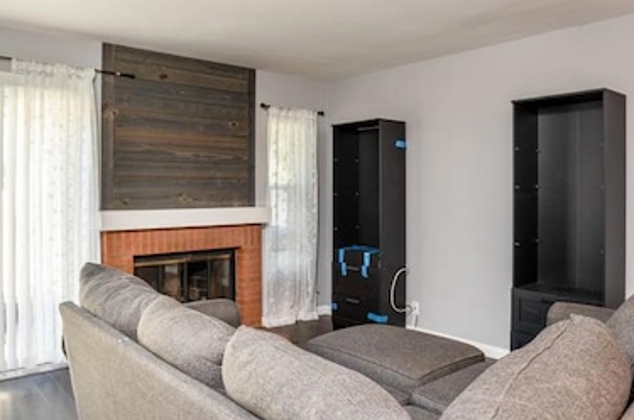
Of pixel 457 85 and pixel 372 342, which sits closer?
pixel 372 342

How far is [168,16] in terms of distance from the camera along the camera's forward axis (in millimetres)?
3260

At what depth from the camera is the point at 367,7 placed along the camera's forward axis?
3070 millimetres

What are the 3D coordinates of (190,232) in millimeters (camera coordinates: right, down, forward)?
(-1067, 186, 4354)

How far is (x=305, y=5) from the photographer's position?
3.06 m

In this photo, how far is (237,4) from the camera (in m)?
3.03

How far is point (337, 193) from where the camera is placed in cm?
490

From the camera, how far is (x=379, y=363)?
2.50 metres

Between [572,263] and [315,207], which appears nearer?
[572,263]

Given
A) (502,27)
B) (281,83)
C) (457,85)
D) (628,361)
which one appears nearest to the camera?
(628,361)

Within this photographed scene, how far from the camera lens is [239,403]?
1.42m

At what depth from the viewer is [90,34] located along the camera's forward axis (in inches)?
146

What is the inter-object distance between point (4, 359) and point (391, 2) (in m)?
3.43

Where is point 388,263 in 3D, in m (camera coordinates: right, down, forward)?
(0.61, 0.45, 4.41)

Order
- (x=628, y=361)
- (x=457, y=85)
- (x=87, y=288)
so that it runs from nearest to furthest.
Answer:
1. (x=628, y=361)
2. (x=87, y=288)
3. (x=457, y=85)

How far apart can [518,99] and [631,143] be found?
793 mm

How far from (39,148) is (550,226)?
3659 mm

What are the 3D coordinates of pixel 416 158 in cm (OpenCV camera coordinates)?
(88, -46, 449)

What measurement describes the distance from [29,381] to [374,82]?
12.1 feet

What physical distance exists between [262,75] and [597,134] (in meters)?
2.90

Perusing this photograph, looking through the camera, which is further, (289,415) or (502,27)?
(502,27)

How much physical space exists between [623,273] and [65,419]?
342 centimetres

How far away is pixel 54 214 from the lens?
144 inches
